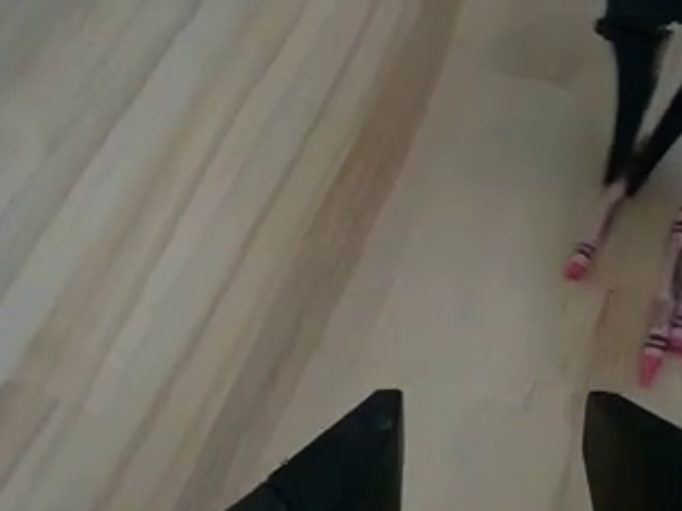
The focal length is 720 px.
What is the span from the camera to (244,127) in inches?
14.80

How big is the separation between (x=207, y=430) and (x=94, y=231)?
0.115 meters

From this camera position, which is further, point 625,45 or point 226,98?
point 226,98

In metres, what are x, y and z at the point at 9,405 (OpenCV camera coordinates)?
(-0.136, 0.063, 0.313)

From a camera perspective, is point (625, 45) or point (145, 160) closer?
point (625, 45)

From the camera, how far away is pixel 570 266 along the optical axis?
1.036ft

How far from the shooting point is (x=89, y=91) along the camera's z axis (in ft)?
1.302

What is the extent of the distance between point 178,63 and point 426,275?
0.184 m

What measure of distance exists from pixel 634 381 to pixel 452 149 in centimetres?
14.3

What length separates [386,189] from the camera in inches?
13.75

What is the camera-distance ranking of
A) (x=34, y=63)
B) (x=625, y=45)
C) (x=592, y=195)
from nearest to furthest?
(x=625, y=45), (x=592, y=195), (x=34, y=63)

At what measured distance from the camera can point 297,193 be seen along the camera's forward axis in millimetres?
352

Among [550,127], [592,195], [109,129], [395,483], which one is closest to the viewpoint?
[395,483]

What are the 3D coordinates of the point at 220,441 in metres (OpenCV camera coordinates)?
(-0.048, 0.076, 0.295)

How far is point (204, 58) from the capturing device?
0.402 metres

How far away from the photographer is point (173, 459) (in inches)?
11.56

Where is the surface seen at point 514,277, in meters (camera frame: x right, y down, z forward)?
(0.079, 0.010, 0.318)

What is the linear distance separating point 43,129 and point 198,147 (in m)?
0.080

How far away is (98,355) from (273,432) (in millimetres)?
85

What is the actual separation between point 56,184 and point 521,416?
247mm

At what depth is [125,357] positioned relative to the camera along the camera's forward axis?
318 mm

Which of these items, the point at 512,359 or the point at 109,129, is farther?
the point at 109,129

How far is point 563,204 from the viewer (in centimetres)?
33.5
